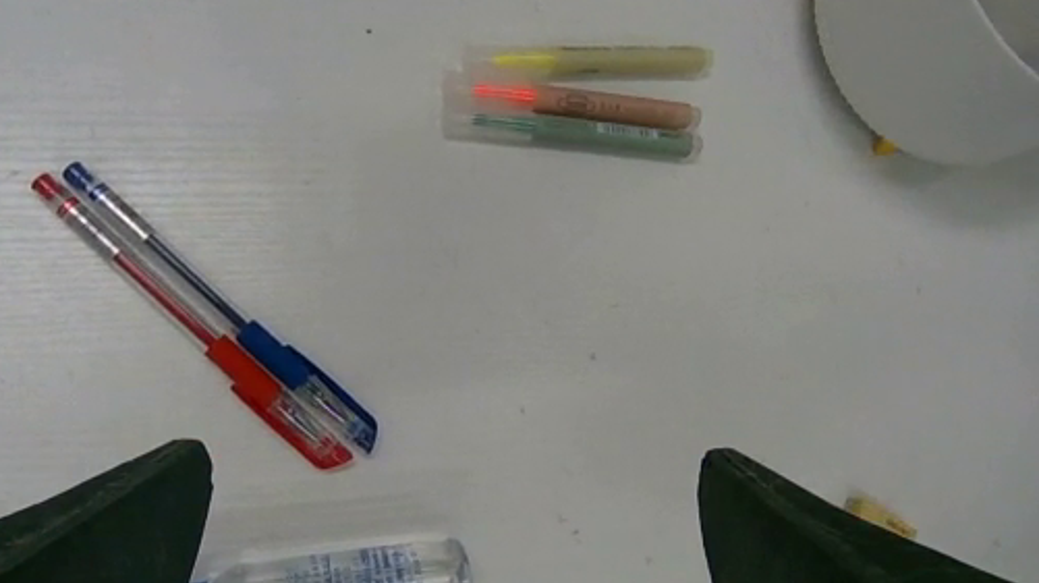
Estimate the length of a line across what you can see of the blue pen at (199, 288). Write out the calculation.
True size: about 14.6 cm
Opposite edges: (65, 172), (374, 439)
Apparent size = sqrt((374 - 65)^2 + (439 - 172)^2) = 408 px
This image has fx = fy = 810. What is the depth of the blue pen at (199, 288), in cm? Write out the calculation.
Distance from the camera = focal length * true size / apparent size = 810 * 14.6 / 408 = 29.0 cm
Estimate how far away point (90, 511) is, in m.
0.11
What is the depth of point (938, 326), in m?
0.40
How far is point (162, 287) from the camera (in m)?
0.29
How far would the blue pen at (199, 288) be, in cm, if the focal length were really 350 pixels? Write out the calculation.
Distance from the camera = focal length * true size / apparent size = 350 * 14.6 / 408 = 12.5 cm
